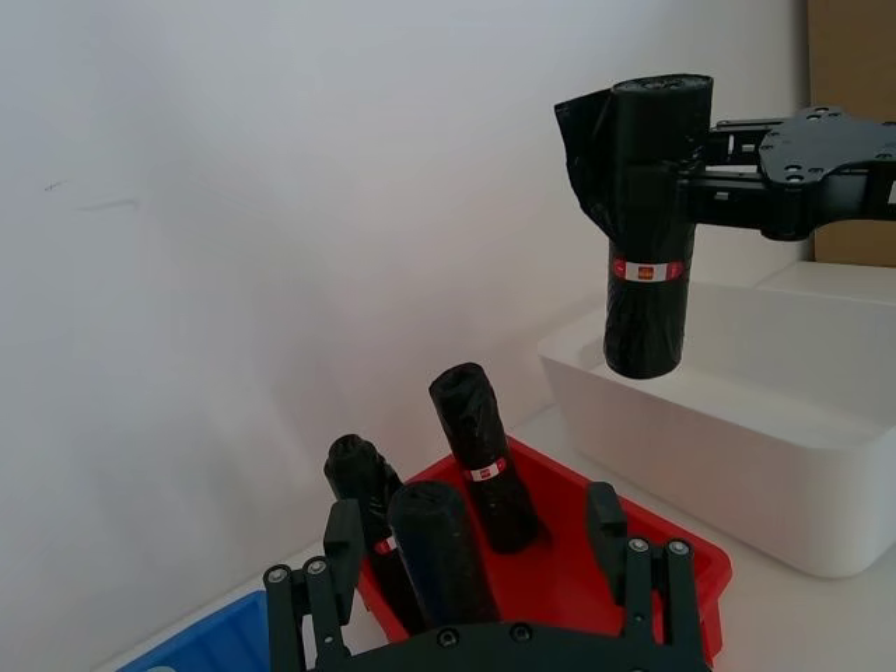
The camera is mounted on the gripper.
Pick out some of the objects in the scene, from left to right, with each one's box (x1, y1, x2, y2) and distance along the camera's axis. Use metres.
1. blue plastic bin: [119, 591, 270, 672]; 0.384 m
2. red plastic bin: [358, 438, 732, 664]; 0.412 m
3. white plastic bin: [539, 263, 896, 577]; 0.497 m
4. brown cardboard box: [808, 0, 896, 266]; 0.658 m

